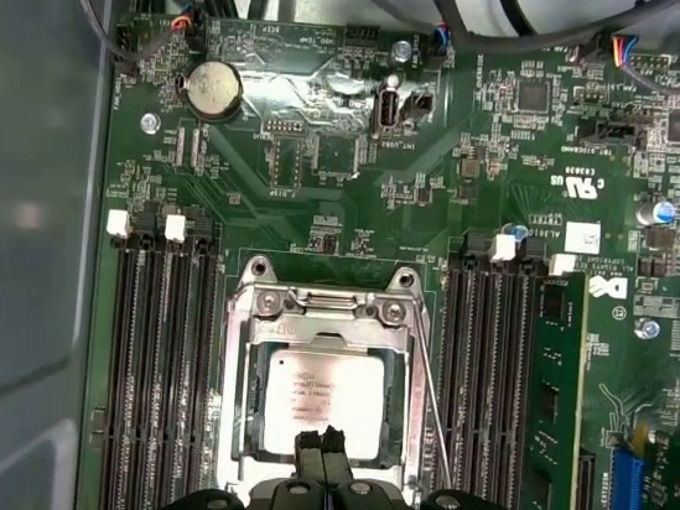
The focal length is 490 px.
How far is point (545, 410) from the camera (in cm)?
16.9
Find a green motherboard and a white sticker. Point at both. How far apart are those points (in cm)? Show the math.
Green motherboard: at (535, 154), depth ≈ 18.7 cm
White sticker: at (582, 237), depth ≈ 18.6 cm
Offset in the image plane ≈ 3.6 cm
Depth offset = 18.7 − 18.6 = 0.1 cm
Straight-line distance = √(offset in the image plane² + depth offset²) = √(3.6² + 0.1²) = 3.6 cm
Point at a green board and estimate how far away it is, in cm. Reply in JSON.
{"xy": [342, 206], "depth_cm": 18.8}
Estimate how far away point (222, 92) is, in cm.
18.3
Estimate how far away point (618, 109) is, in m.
0.19
